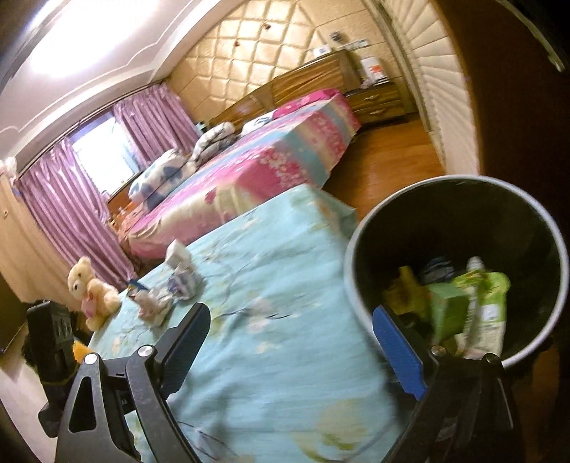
Is the bin at pixel (351, 271) nearer the camera than the wrappers at pixel (178, 285), or is it the reverse? I'd say the bin.
Is the spot at pixel (388, 376) nearer the camera than the spot at pixel (376, 251), or is it the reverse? I'd say the spot at pixel (388, 376).
Is the spot at pixel (190, 379) nearer the camera than the spot at pixel (138, 310), or is it the reverse? I'd say the spot at pixel (190, 379).
Is the spot at pixel (190, 398) nearer the camera than the spot at pixel (280, 73), or is it the reverse? I'd say the spot at pixel (190, 398).
What is the depth value of the spot at pixel (158, 366)? Roughly 0.061 m from the viewpoint.
What's the straight distance from the spot at pixel (158, 366) over to the wrappers at pixel (178, 285)? About 0.248 m, straight-line.
